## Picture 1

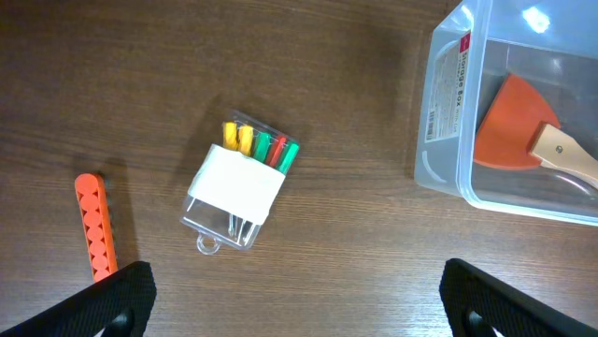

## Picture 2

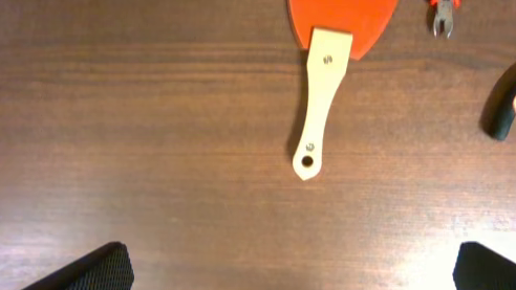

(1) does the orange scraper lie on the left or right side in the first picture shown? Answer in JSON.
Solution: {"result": "right"}
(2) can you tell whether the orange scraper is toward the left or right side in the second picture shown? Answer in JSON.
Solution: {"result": "right"}
